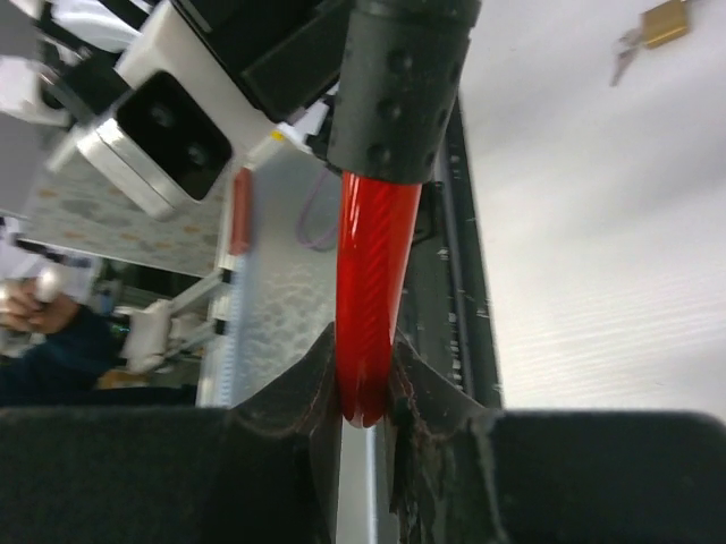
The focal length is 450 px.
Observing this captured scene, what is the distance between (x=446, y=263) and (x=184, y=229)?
203.9cm

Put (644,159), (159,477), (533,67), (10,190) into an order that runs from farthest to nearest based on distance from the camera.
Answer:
(10,190) > (533,67) > (644,159) > (159,477)

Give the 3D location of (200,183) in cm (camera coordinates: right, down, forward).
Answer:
(-6.2, -3.5, 16.5)

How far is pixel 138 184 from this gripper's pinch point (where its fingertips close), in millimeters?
97

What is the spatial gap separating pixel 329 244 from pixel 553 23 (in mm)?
392

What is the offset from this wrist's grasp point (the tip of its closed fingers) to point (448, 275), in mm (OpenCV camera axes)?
(90, -20, 339)

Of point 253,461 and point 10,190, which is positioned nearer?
point 253,461

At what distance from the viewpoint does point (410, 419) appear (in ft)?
0.241

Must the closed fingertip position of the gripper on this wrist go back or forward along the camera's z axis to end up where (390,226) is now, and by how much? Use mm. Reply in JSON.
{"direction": "back", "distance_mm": 73}

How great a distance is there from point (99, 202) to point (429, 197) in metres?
2.044

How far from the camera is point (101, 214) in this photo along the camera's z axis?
204.9 centimetres

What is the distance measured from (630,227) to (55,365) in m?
0.966

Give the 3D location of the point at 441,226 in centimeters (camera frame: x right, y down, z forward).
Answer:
(8.6, -5.9, 51.1)

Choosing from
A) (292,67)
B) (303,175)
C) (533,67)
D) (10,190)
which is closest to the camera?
(292,67)

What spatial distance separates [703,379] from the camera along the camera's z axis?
0.300 metres

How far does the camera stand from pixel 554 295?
0.395m

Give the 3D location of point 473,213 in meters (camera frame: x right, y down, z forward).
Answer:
(0.118, -0.071, 0.494)

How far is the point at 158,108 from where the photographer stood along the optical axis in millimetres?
156

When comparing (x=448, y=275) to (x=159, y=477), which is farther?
(x=448, y=275)

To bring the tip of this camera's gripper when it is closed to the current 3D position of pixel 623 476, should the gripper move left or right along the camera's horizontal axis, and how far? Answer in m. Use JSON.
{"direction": "right", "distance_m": 0.019}

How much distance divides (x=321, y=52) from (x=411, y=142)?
0.354 feet

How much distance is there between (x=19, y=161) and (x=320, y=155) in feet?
6.871

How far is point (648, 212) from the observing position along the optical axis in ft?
1.168

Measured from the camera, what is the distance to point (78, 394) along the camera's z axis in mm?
870

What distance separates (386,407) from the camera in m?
0.107

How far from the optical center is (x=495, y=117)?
50.3 cm

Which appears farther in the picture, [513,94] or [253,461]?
[513,94]
